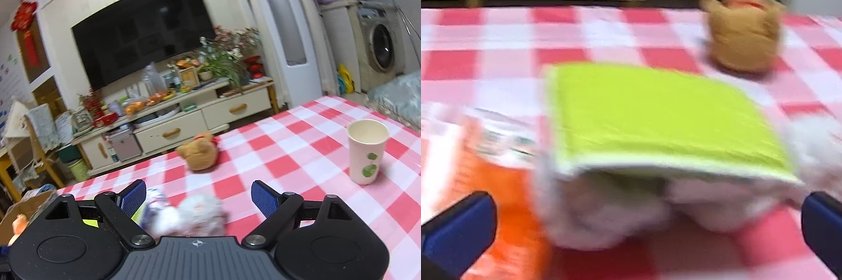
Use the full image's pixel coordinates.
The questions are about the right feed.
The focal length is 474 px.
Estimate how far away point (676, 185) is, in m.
0.233
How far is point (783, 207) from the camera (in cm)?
30.0
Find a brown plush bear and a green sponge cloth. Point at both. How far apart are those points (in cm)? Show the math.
Brown plush bear: at (742, 35), depth: about 42.0 cm
Green sponge cloth: at (660, 122), depth: about 21.1 cm
Gap across the image: about 10.0 cm
Depth gap = 42.0 - 21.1 = 20.9 cm
Distance = sqrt(gap across the image^2 + depth gap^2) = sqrt(10.0^2 + 20.9^2) = 23.2 cm
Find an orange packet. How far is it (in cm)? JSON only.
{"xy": [426, 160], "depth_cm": 19.6}
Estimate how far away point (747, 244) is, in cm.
26.9
